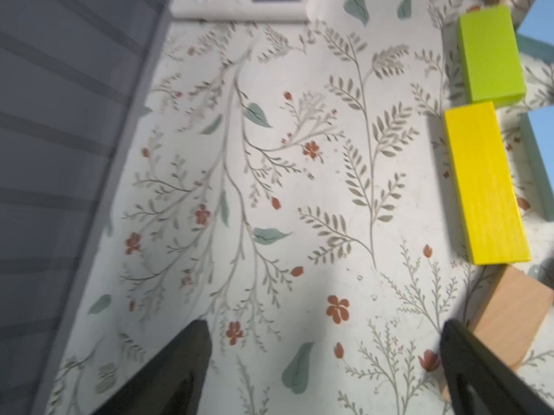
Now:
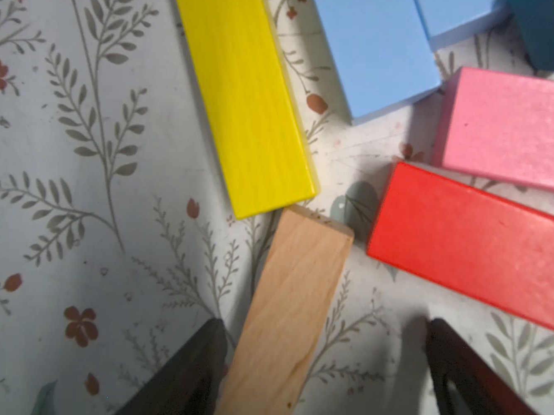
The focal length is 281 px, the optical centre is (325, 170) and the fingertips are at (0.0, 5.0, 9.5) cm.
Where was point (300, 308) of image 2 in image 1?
[515, 329]
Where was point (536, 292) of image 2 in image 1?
out of view
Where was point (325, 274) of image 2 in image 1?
[536, 311]
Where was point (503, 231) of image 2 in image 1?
out of view
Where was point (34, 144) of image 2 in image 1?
[327, 192]
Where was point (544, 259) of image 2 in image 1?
out of view
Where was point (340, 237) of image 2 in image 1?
[548, 290]
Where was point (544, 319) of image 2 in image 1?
out of view
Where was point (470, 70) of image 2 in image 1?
out of view
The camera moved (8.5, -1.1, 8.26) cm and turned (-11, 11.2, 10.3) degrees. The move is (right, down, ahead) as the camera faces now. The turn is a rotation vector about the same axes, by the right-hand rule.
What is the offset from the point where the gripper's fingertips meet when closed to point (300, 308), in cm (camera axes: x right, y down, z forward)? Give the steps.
Match in image 1: (515, 329)
Lens distortion: small
Corrected for the turn = (515, 329) rotated by (11, -11.2, -10.3) degrees = (450, 227)
Parallax in x = 450 − 300 = 150 px
Pixels from centre = 450 − 325 = 125 px
Depth = (focal length × move right − pixels from centre × move ahead) / parallax = (281 × 8.5 − 125 × 8.26) / 150 = (2388.5 − 1032.5) / 150 = 1356 / 150 = 9.0 cm
Right of the camera ≈ -0.8 cm
Down from the camera ≈ 4.2 cm
From the fingertips = (right, down, depth) − fingertips = (-0.8, 4.2, 9.0) − (0.0, 5.0, 9.5) = (-0.8, -0.8, -0.5) cm
Is that point where the fingertips would close? yes
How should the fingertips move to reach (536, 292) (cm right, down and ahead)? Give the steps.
Match in image 1: out of view, so can't triangulate
Depth by eye ≈ 8.0 cm
Right of the camera ≈ 6.1 cm
Down from the camera ≈ 3.3 cm
From the fingertips = (right, down, depth) − fingertips = (6.1, 3.3, 8.0) − (0.0, 5.0, 9.5) = (6.1, -1.7, -1.5) cm
Is that point where the fingertips would close? no
